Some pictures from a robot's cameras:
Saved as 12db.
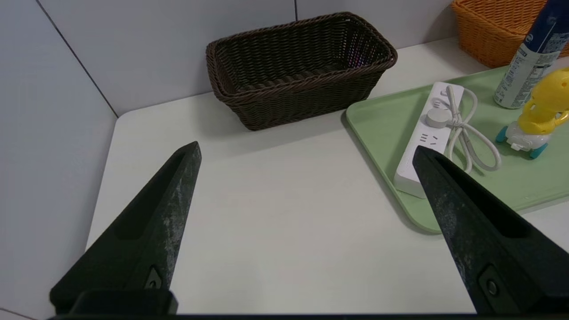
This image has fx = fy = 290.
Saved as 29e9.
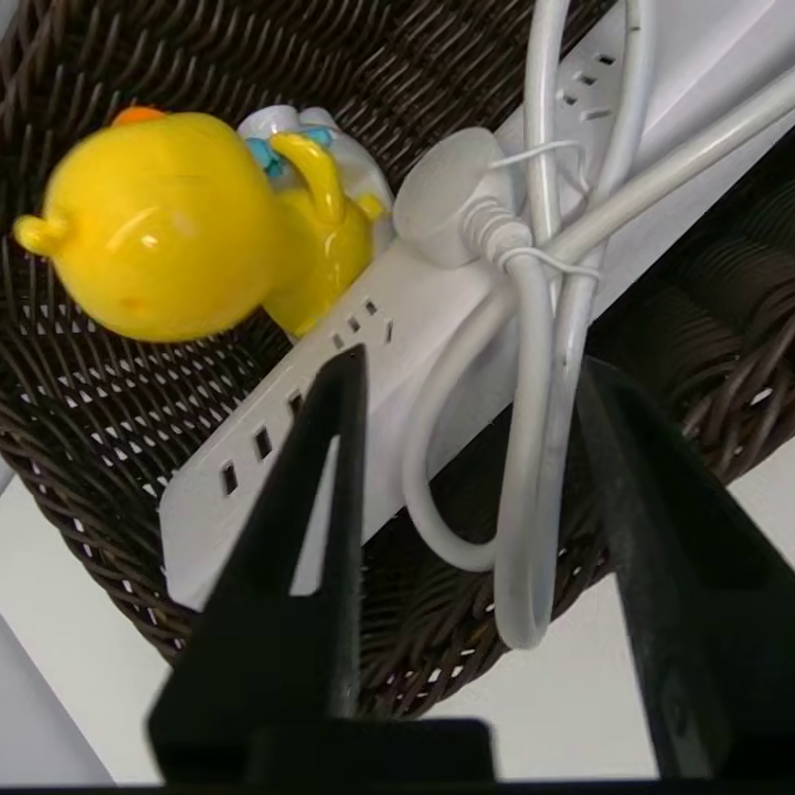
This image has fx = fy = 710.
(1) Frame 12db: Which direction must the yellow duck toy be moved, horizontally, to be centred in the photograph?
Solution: left
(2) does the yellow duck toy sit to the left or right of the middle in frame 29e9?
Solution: left
